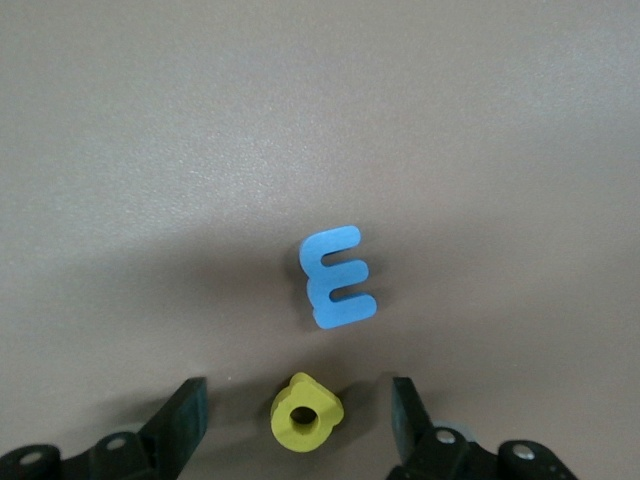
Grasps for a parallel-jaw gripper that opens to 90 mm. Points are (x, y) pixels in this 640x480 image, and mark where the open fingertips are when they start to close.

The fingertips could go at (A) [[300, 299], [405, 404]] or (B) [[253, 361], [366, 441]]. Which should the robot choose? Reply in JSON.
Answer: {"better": "B", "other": "misses"}

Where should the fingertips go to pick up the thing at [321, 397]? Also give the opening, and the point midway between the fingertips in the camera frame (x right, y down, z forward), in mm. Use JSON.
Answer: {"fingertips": [[245, 429], [367, 395]], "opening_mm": 50, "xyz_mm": [-6, 68, 155]}

